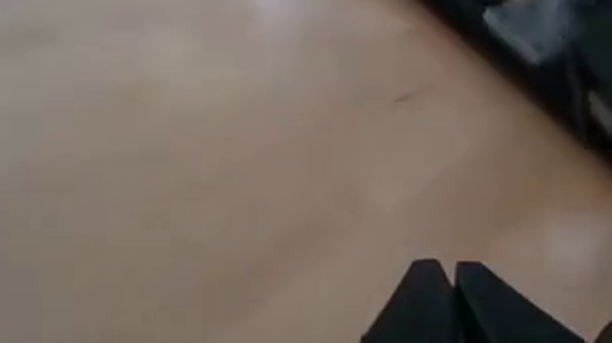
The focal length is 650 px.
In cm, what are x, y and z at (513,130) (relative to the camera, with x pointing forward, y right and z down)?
(37.4, 12.4, -2.5)

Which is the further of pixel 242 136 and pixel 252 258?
pixel 242 136

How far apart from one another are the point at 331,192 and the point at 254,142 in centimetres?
3.8

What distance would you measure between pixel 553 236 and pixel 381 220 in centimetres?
10.5

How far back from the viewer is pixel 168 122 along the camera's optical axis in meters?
0.256

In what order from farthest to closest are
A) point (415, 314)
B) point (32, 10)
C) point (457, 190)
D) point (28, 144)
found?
point (457, 190), point (32, 10), point (28, 144), point (415, 314)

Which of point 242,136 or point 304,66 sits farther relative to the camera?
point 304,66

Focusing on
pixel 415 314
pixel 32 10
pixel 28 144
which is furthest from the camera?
pixel 32 10

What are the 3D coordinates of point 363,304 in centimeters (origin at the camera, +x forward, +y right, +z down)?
(23.2, 2.1, 4.8)

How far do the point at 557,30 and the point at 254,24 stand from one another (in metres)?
0.232

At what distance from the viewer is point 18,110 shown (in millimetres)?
229

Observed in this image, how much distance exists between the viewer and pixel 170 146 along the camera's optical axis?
24.8 cm

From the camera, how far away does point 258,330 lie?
0.206 meters

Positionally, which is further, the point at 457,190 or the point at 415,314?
the point at 457,190

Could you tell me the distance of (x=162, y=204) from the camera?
8.93 inches

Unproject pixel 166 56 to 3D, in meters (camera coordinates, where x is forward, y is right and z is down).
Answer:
(0.283, -0.058, -0.048)

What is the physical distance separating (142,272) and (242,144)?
7.7cm

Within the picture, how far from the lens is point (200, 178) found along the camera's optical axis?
24.3 centimetres

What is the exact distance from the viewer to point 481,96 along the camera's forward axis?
0.386 meters

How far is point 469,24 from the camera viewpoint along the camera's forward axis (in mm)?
426

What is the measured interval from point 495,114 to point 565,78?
0.066 metres

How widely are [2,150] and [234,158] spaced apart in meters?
0.078

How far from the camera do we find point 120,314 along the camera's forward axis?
19.2cm
